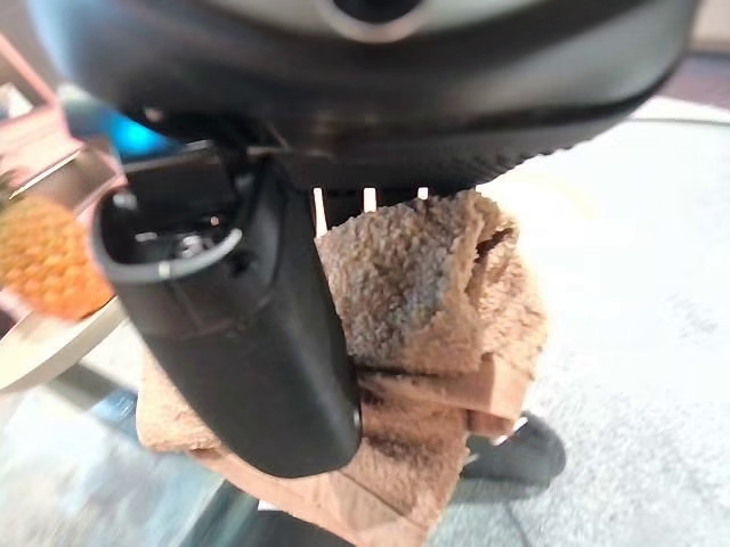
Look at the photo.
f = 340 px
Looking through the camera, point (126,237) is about 5.6 cm away.
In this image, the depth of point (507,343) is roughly 9.1 cm.
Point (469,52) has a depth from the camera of 4.4 cm.
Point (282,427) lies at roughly 7.8 cm from the camera.
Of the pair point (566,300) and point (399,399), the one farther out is point (566,300).
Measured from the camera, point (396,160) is 6.3 cm away.
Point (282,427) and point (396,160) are 6.2 cm apart.
